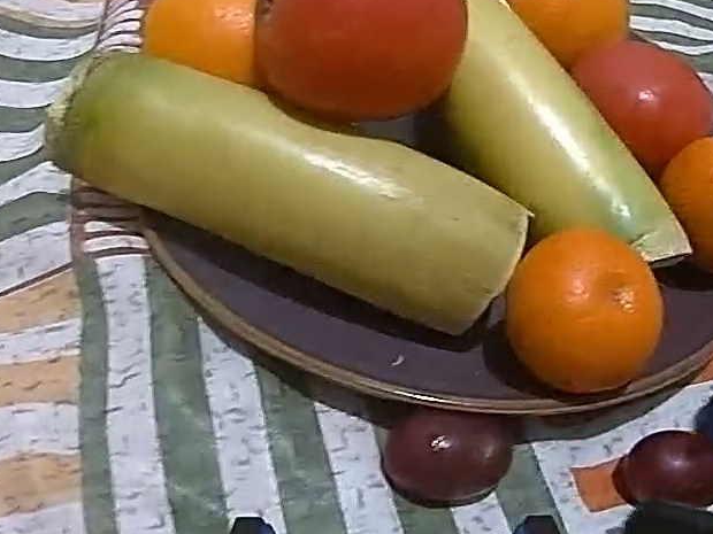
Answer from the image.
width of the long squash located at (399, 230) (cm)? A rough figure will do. 3
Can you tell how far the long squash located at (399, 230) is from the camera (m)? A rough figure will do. 0.15
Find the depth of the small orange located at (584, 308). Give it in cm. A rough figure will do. 13
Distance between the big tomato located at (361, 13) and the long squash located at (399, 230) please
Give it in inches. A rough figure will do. 2
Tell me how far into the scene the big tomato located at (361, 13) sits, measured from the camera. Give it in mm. 128
